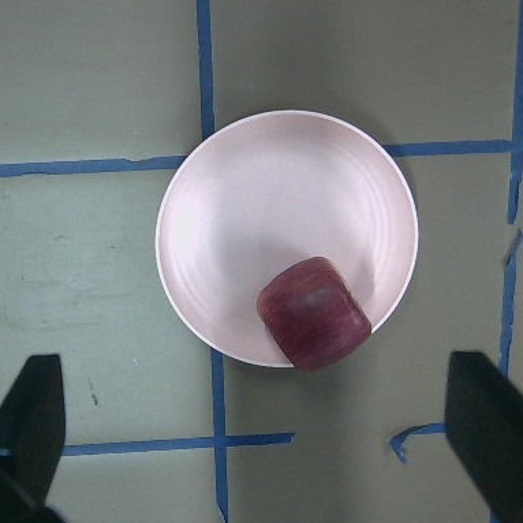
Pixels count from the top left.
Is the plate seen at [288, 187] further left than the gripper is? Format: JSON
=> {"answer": false}
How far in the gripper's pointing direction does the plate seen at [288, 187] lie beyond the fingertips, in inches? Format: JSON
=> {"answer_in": 13.2}
